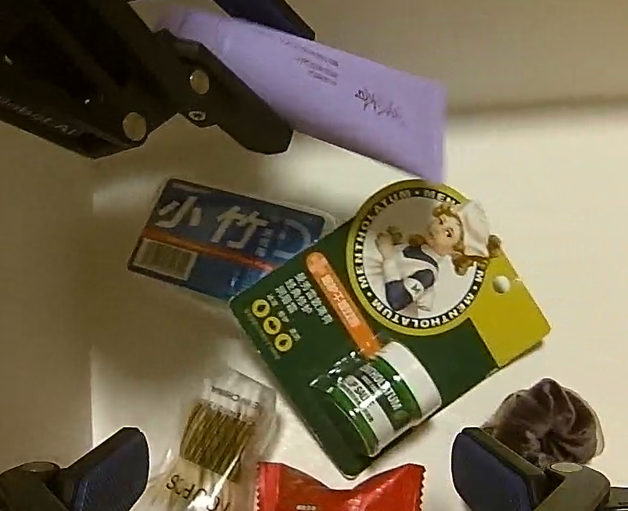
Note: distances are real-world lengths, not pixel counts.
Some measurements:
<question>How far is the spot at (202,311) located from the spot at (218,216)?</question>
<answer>4.5 cm</answer>
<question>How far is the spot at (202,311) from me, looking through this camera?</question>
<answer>26.1 cm</answer>
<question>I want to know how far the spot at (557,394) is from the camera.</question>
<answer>20.6 cm</answer>
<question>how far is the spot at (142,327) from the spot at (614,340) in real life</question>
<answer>22.0 cm</answer>
